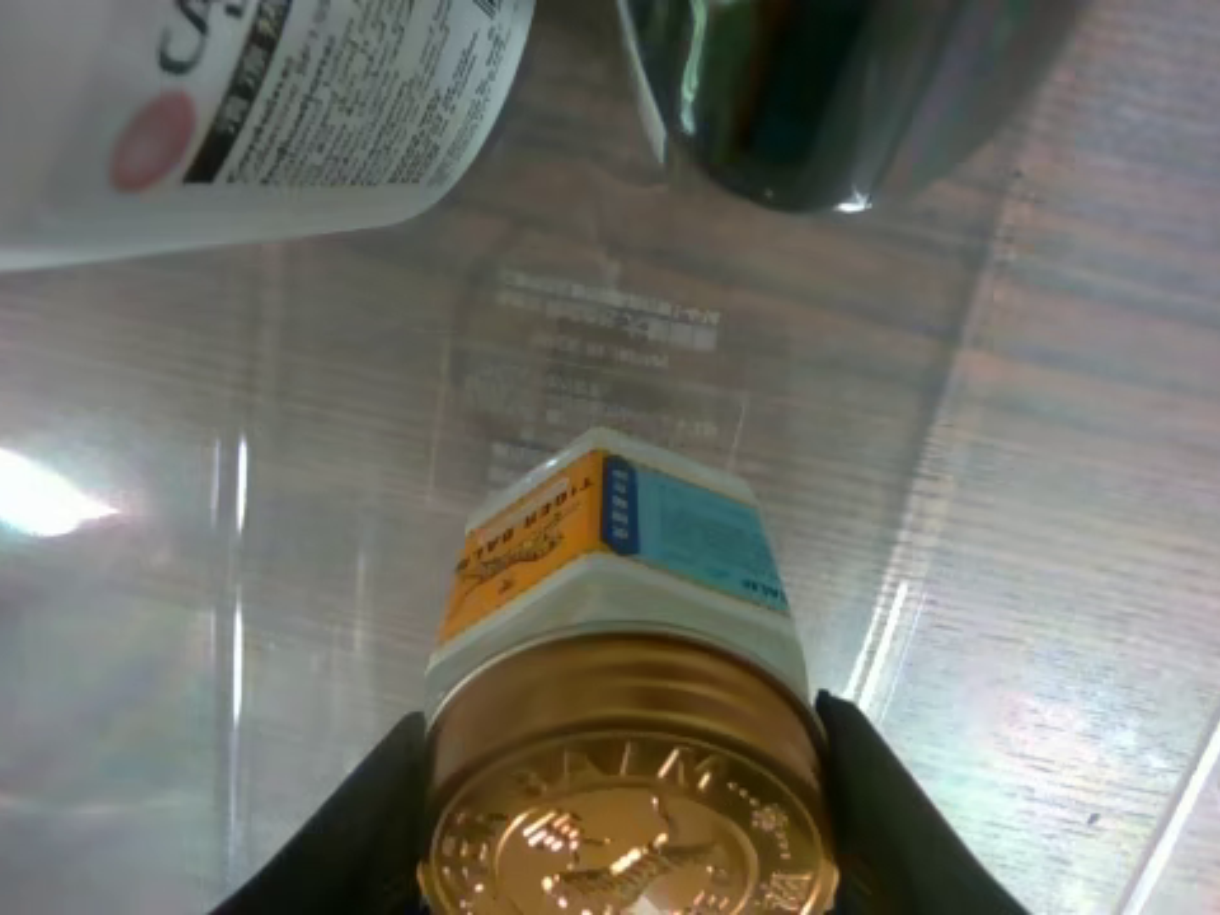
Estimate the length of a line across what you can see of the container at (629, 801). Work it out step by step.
Real size ≈ 3.9 cm
Edges: (430, 671), (804, 671)
Size in the image = 804 - 430 = 374 px
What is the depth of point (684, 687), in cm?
7.5
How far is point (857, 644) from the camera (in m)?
0.147
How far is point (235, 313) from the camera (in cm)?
14.0
